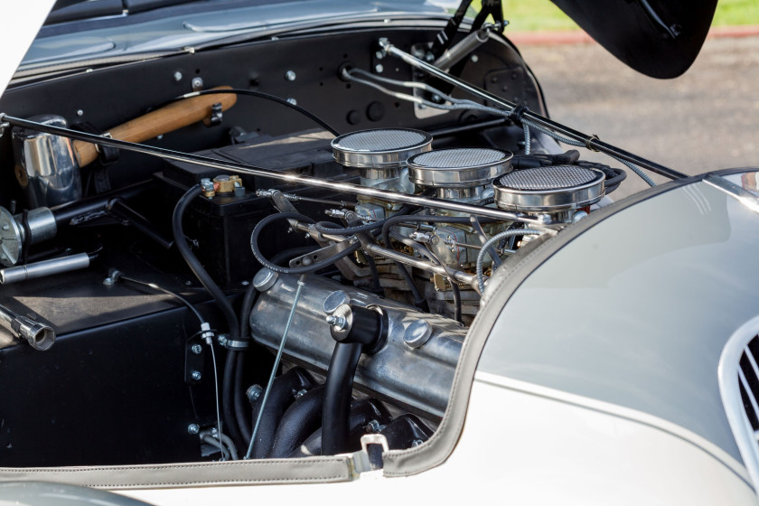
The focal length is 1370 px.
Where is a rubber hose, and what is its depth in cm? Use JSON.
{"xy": [219, 300], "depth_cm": 236.7}
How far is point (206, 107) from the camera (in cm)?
275.5
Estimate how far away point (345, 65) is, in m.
2.98
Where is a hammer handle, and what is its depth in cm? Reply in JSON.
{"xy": [160, 122], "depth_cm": 269.4}
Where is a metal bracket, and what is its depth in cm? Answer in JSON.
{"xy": [320, 254], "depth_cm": 229.0}
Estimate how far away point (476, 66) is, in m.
3.17
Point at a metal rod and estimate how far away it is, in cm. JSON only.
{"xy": [529, 114], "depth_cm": 255.4}
